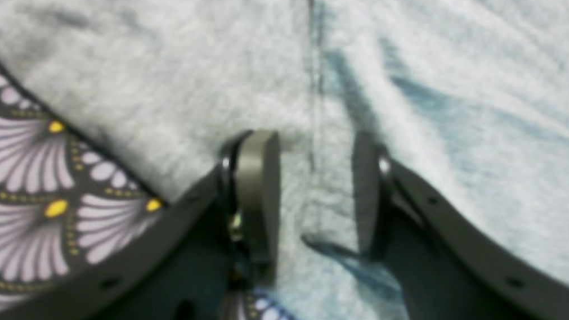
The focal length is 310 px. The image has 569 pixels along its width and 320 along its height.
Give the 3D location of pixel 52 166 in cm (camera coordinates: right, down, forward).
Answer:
(-7.5, 0.2, 10.8)

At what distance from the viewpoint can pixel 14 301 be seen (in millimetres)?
99

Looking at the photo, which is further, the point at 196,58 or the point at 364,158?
the point at 196,58

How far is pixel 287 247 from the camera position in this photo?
4.31 inches

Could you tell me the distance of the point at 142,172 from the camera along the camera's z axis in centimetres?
10.9

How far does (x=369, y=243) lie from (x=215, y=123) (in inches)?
2.66

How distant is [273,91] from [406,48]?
55 mm

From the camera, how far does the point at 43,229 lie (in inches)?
4.08

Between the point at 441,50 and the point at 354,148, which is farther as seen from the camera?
the point at 441,50

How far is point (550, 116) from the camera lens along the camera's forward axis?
0.148 metres

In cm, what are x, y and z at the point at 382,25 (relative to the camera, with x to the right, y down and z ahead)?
(3.8, -5.1, 11.7)

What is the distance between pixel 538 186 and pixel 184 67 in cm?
15.5

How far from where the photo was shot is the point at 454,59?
0.475 feet

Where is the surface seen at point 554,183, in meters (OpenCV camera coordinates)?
(0.122, 0.010, 0.127)

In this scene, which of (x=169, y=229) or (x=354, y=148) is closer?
(x=169, y=229)

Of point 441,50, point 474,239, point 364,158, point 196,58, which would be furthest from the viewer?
point 441,50

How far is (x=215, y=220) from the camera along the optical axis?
84 millimetres

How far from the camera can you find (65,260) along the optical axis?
0.339 ft

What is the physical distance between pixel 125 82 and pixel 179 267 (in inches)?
2.89

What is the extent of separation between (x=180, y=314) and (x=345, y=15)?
10.7 cm

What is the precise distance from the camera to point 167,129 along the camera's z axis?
4.32 inches

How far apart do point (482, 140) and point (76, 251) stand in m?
0.155

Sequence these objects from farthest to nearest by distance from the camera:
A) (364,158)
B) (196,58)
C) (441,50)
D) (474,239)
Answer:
(441,50), (196,58), (364,158), (474,239)
